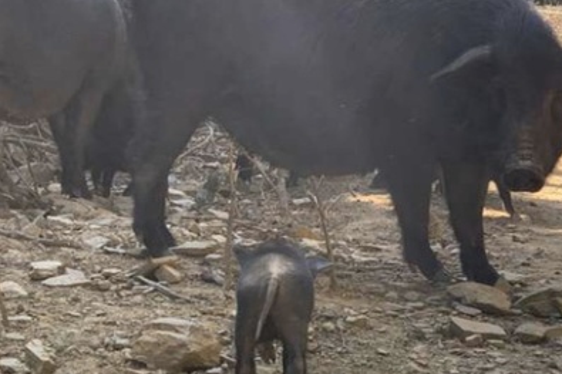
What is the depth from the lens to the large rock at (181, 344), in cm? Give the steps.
Edges: (132, 341), (220, 358)
Actual size parallel to the image plane ≈ 26.0 cm
Size in the image = √((220 - 132)² + (358 - 341)²) = 90 px
Focal length ≈ 1390 px
Depth = focal length × actual size / size in the image = 1390 × 26.0 / 90 = 401.6 cm
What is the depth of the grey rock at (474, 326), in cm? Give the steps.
Edges: (447, 325), (507, 336)
Actual size parallel to the image plane ≈ 21.3 cm
Size in the image = √((507 - 447)² + (336 - 325)²) = 61 px
Depth = focal length × actual size / size in the image = 1390 × 21.3 / 61 = 485.4 cm
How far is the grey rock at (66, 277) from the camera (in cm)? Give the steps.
Edges: (42, 280), (90, 280)
Actual size parallel to the image plane ≈ 16.6 cm
Size in the image = 90 - 42 = 48 px
Depth = focal length × actual size / size in the image = 1390 × 16.6 / 48 = 480.7 cm
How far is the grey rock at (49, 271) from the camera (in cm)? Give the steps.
Edges: (29, 271), (64, 268)
Actual size parallel to the image plane ≈ 12.4 cm
Size in the image = √((64 - 29)² + (271 - 268)²) = 35 px
Depth = focal length × actual size / size in the image = 1390 × 12.4 / 35 = 492.5 cm
